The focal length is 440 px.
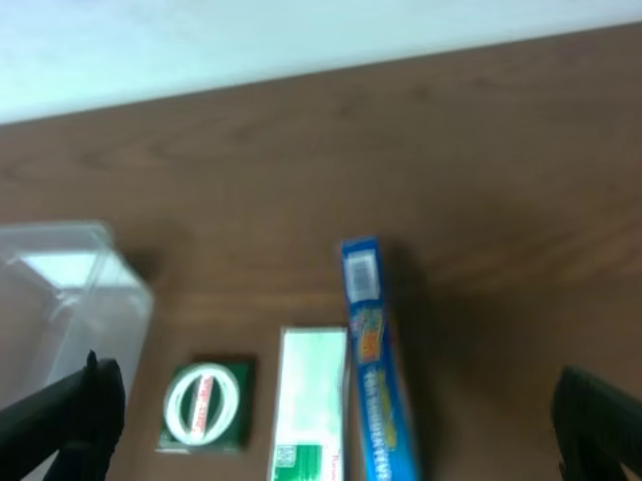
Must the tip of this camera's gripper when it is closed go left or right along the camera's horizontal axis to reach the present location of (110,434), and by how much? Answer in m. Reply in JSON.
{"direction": "left", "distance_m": 0.047}

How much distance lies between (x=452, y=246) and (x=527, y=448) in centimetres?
17.5

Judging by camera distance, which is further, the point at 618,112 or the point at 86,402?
the point at 618,112

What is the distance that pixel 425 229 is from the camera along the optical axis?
16.38 inches

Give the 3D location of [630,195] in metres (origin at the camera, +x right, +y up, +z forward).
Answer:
(0.293, 0.042, 0.396)

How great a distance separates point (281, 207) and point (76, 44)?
34.3cm

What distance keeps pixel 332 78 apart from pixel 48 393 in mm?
551

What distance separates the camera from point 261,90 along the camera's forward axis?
579 mm

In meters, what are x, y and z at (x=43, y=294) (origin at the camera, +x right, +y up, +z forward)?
(-0.265, -0.052, 0.422)

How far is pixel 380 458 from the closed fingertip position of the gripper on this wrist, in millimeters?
149

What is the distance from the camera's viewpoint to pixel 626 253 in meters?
0.366

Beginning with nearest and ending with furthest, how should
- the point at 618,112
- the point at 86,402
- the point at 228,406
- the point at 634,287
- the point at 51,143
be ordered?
1. the point at 86,402
2. the point at 228,406
3. the point at 634,287
4. the point at 618,112
5. the point at 51,143

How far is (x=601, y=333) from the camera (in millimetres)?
334

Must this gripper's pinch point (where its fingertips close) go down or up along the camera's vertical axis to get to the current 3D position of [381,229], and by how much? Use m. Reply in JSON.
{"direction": "up", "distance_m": 0.046}

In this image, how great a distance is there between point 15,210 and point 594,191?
25.29 inches

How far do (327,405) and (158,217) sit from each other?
0.948ft

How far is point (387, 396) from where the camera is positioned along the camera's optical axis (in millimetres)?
235

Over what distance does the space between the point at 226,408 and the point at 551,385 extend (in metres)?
0.245

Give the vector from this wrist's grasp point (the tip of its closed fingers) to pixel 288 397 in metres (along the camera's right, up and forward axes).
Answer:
(-0.027, -0.082, 0.227)

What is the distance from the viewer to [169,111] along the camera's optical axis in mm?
588

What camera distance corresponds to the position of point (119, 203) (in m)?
0.506

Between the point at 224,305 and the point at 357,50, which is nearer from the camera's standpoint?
the point at 224,305

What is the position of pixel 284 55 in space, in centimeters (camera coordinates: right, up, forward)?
(-4.7, 24.1, 56.4)

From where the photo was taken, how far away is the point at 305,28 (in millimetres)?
535

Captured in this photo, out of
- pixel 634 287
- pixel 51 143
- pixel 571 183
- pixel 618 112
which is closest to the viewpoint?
pixel 634 287

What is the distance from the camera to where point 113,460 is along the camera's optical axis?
0.347 meters

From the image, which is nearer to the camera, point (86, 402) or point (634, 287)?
point (86, 402)
